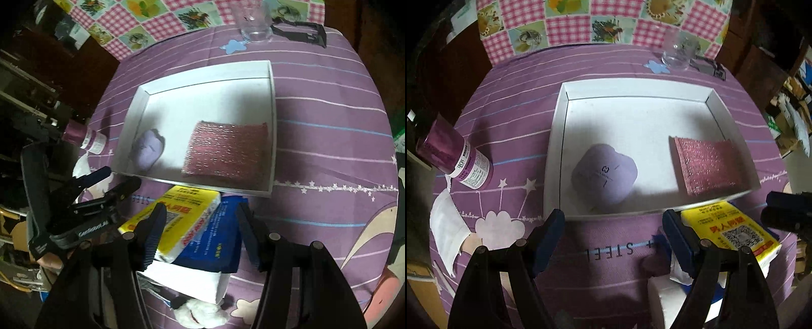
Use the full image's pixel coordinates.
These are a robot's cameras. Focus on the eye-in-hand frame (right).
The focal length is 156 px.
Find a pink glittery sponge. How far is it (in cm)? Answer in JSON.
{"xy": [708, 164], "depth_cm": 16.7}
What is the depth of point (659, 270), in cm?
14.2
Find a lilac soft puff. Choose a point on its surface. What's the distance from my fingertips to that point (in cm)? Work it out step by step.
Where the fingertips would meet: pixel (612, 210), depth ≈ 13.1 cm
Lilac soft puff: pixel (604, 174), depth ≈ 16.3 cm
Ahead = object depth − fingertip depth = 16.3 − 13.1 = 3.2 cm
Right of the fingertips ≈ -0.8 cm
Down from the fingertips ≈ -3.0 cm
Distance = √(ahead² + right² + down²) = √(3.2² + (-0.8)² + (-3.0)²) = 4.5 cm
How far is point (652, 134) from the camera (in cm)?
21.1
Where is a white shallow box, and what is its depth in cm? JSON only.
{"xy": [556, 141], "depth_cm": 17.8}
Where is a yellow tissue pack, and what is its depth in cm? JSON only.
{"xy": [733, 230], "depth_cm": 10.0}
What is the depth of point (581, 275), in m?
0.140
